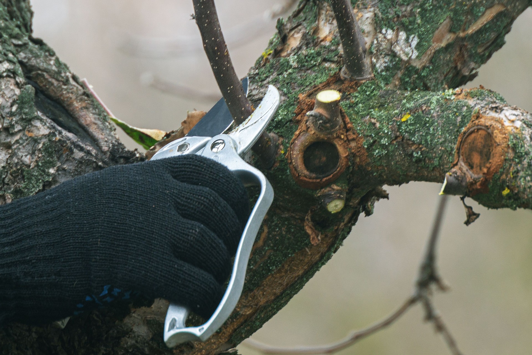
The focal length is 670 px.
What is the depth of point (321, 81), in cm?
54.3
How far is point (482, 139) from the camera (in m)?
0.45
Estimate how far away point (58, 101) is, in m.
0.61
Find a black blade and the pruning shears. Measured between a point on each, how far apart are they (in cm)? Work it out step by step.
Black blade: at (215, 118), depth ≈ 52.9 cm
Pruning shears: at (249, 175), depth ≈ 47.5 cm
Offset across the image ≈ 5.3 cm
Depth offset = 52.9 - 47.5 = 5.4 cm
Total distance = √(offset across the image² + depth offset²) = √(5.3² + 5.4²) = 7.6 cm
